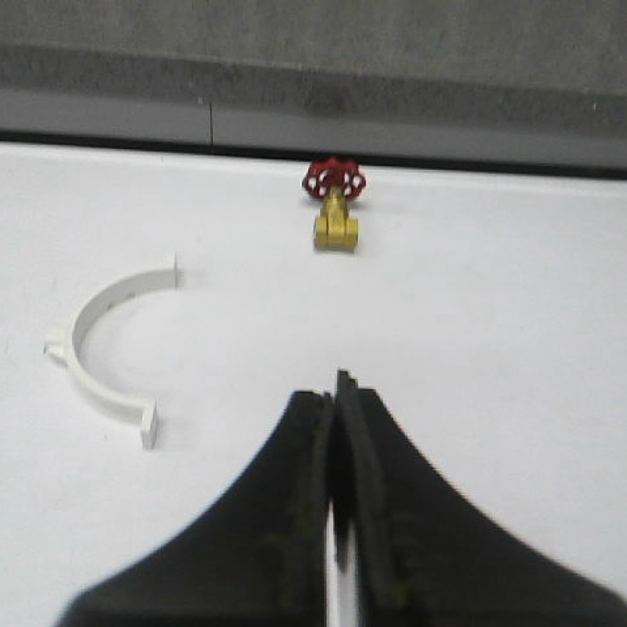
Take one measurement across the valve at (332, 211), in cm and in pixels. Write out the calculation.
Actual size ≈ 7.4 cm
Edges: (330, 249), (335, 158)
Size in pixels = √((335 - 330)² + (249 - 158)²) = 91 px
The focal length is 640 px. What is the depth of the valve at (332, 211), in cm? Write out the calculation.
Depth = focal length · actual size / size in pixels = 640 · 7.4 / 91 = 52.0 cm
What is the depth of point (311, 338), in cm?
43.4
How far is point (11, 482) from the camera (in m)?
0.344
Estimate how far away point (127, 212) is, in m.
0.513
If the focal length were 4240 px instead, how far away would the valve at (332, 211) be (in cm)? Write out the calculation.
Depth = focal length · actual size / size in pixels = 4240 · 7.4 / 91 = 344.8 cm
